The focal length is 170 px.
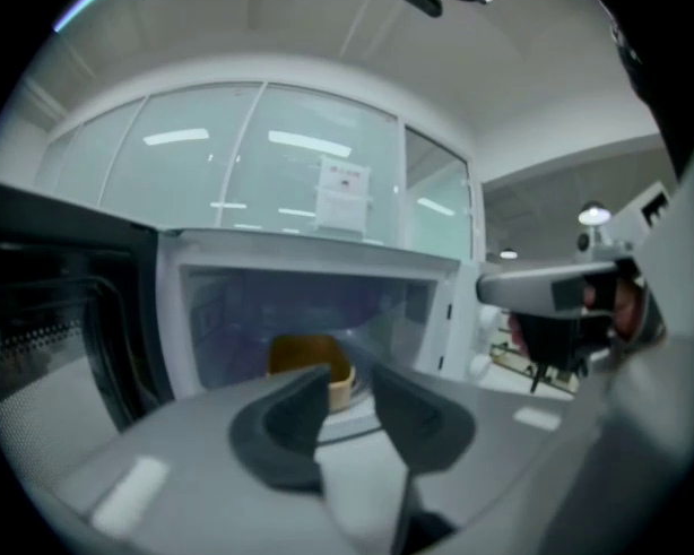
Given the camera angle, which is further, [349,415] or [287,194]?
[287,194]

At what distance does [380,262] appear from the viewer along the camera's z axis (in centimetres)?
17.0

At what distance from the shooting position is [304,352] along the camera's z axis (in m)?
0.304

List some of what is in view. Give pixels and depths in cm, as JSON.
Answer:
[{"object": "container", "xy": [309, 360], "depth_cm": 30.3}]

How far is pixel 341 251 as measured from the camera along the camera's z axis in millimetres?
156

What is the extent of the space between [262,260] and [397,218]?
1102 mm

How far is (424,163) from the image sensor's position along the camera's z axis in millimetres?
1337

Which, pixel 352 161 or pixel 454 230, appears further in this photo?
pixel 454 230

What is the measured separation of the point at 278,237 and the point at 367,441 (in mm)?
274

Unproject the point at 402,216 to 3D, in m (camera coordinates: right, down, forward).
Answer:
(0.379, -0.419, 1.095)

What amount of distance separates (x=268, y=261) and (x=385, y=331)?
24.9cm

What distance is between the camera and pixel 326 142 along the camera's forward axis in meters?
0.934

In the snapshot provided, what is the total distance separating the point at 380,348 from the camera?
32.2 centimetres

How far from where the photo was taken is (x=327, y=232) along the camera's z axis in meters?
0.959

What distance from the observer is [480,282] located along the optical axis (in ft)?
0.366

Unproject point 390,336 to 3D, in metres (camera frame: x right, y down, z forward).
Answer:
(0.079, 0.107, 0.293)

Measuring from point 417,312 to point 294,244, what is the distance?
0.193m
